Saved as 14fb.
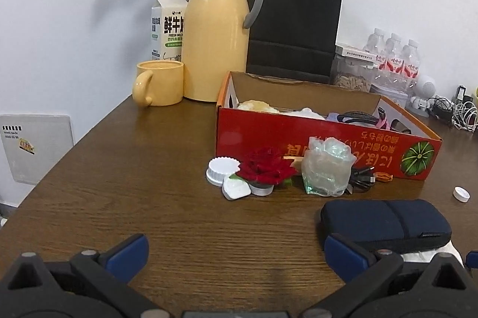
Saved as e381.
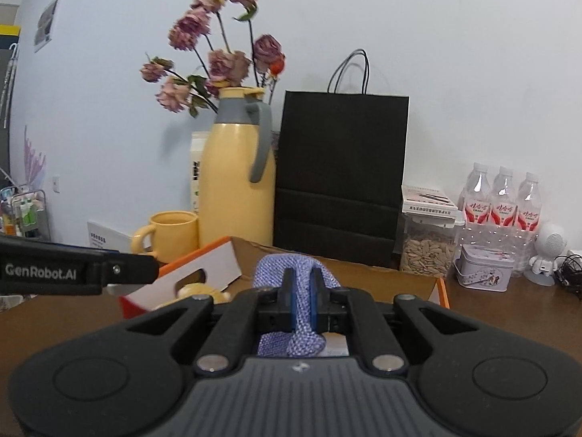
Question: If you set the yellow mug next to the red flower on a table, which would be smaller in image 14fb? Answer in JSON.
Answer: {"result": "red flower"}

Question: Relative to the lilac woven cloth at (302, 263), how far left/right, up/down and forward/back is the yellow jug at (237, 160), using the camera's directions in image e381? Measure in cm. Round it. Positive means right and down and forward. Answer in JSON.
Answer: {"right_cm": -10, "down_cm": -10, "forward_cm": 32}

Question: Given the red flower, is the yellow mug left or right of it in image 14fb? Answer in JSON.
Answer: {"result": "left"}

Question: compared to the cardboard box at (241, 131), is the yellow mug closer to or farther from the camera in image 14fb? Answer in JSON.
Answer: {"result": "farther"}

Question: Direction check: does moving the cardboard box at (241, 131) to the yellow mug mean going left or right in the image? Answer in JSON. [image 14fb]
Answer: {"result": "left"}

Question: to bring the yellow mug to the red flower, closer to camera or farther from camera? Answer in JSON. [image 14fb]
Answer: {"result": "closer"}

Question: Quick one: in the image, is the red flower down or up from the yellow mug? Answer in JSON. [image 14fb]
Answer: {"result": "down"}

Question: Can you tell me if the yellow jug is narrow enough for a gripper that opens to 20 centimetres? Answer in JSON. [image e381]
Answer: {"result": true}

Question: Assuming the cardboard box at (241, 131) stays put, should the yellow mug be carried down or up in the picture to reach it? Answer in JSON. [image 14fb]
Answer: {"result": "down"}

